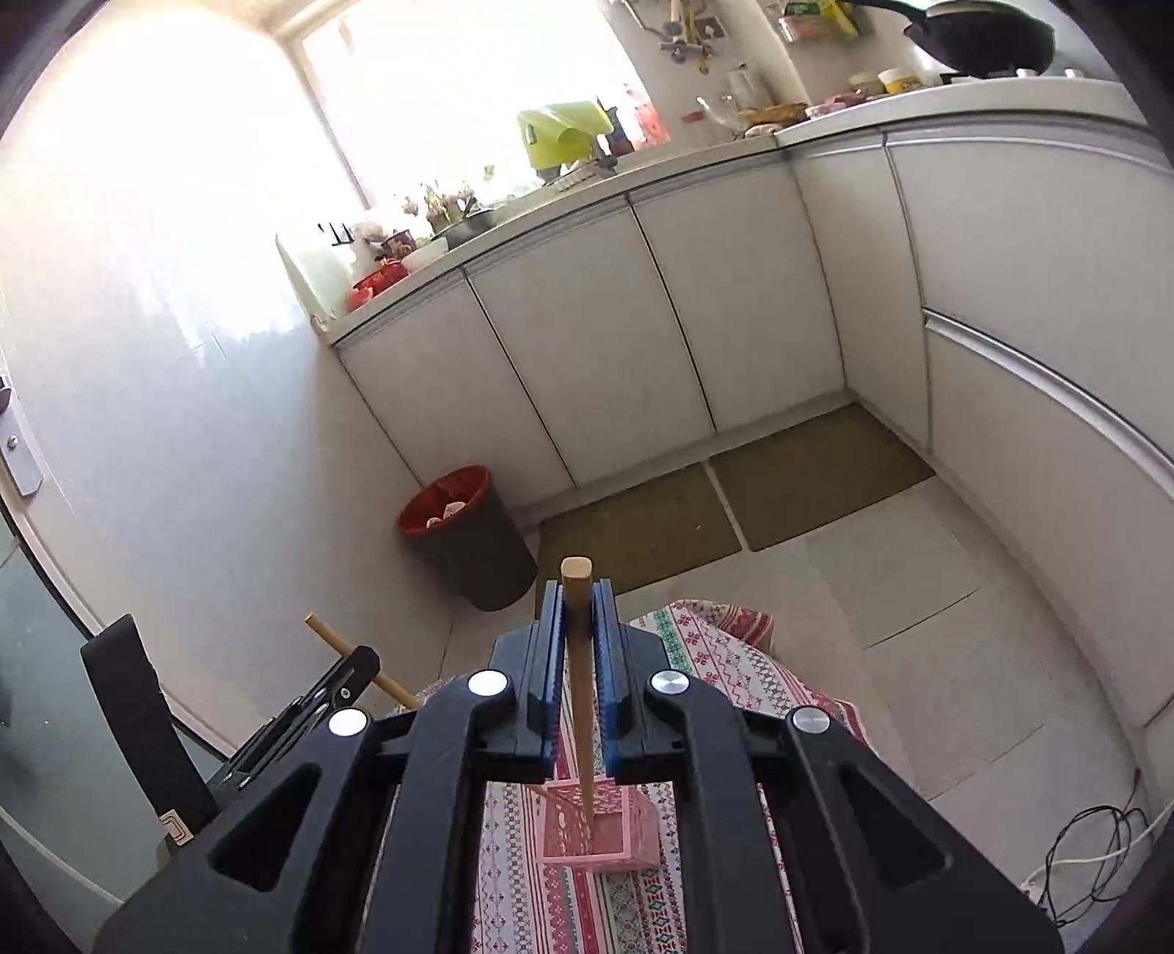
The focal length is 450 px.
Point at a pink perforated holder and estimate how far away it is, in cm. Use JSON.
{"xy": [625, 833], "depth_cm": 26.1}
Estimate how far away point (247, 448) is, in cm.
66.1
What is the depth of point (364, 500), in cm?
96.2
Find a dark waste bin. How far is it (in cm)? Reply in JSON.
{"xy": [478, 551], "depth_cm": 100.6}
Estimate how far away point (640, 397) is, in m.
1.10
